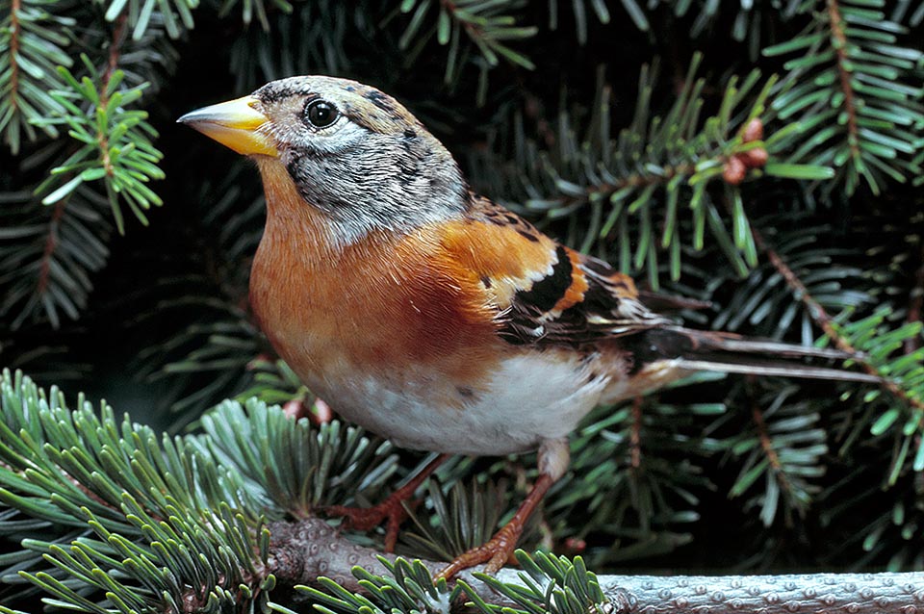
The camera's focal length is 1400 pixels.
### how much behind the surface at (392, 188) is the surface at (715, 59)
Approx. 4.4 centimetres

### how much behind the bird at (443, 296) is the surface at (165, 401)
Approx. 5.9 centimetres

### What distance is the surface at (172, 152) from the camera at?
Approx. 31.0 centimetres

